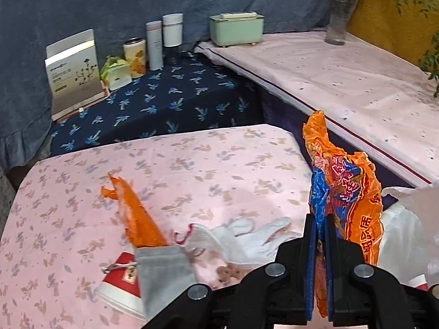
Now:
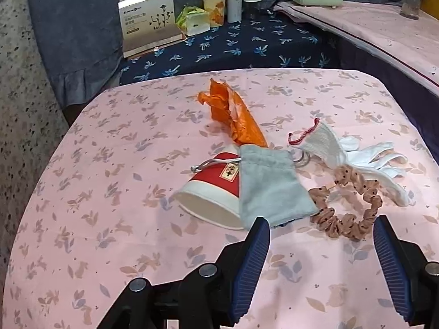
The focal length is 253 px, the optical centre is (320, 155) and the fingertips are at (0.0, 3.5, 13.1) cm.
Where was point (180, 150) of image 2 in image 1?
[97, 241]
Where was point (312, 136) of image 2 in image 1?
[193, 237]
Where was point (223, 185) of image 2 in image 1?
[126, 287]
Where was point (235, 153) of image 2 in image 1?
[133, 253]
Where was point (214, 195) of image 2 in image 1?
[121, 297]
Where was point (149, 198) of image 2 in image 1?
[79, 290]
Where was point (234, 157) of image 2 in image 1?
[131, 261]
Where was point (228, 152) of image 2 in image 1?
[128, 252]
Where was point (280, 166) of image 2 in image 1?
[174, 262]
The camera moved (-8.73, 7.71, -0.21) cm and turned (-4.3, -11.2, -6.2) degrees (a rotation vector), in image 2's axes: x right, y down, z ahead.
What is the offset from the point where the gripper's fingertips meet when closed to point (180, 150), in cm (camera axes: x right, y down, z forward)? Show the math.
Match in image 1: (97, 241)
Lens distortion: too large to triangulate
Depth by eye ≈ 30.8 cm
Right of the camera ≈ -19.1 cm
Down from the camera ≈ -0.5 cm
Offset = (right, down, depth) - fingertips = (-19.1, -0.5, 30.8) - (0.0, 3.5, 13.1) = (-19.1, -4.0, 17.7) cm
Between the fingers? no
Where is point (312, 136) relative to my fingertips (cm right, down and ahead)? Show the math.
Match in image 1: (193, 237)
Lens distortion: too large to triangulate
Depth by eye ≈ 26.8 cm
Right of the camera = (x - centre x) × depth / focal length = (312 - 320) × 26.8 / 253 = -0.8 cm
Down from the camera = (y - centre y) × depth / focal length = (136 - 155) × 26.8 / 253 = -2.0 cm
Offset = (right, down, depth) - fingertips = (-0.8, -2.0, 26.8) - (0.0, 3.5, 13.1) = (-0.8, -5.5, 13.7) cm
Between the fingers? no
